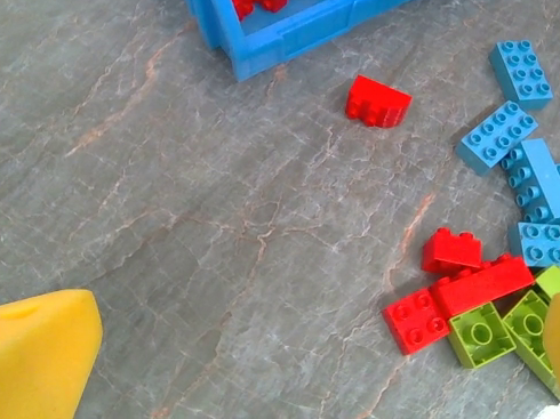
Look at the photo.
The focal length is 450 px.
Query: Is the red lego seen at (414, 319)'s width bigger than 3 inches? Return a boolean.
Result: False
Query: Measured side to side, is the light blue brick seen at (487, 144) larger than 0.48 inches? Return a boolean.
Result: True
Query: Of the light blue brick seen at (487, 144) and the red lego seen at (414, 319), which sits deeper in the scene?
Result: light blue brick
